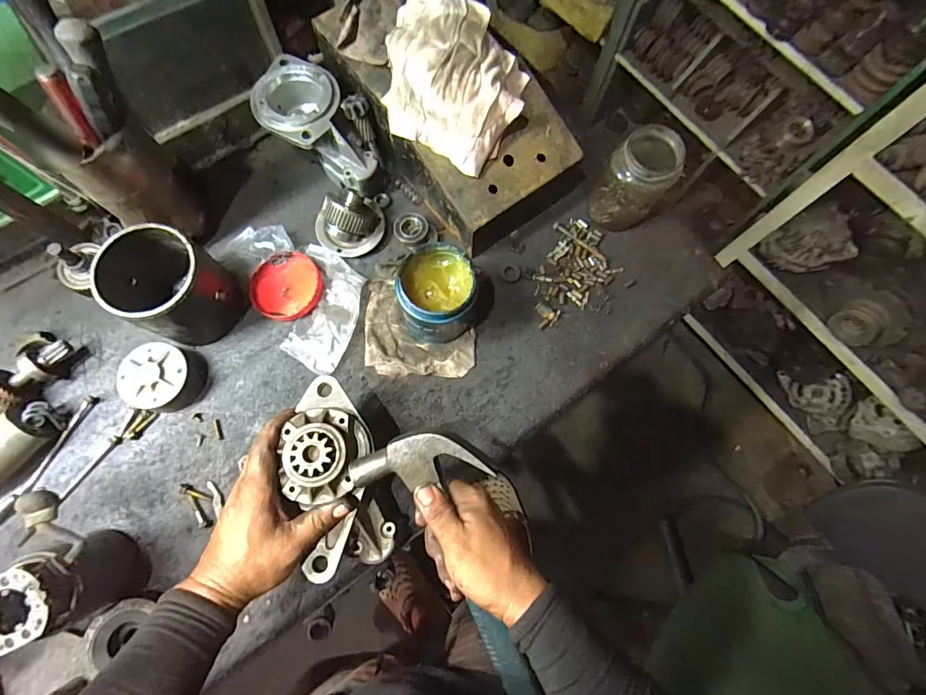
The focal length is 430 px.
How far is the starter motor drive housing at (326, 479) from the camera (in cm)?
43.8
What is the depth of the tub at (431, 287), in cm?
52.0
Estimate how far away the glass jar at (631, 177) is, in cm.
55.4
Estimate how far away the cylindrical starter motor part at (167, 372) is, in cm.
52.1
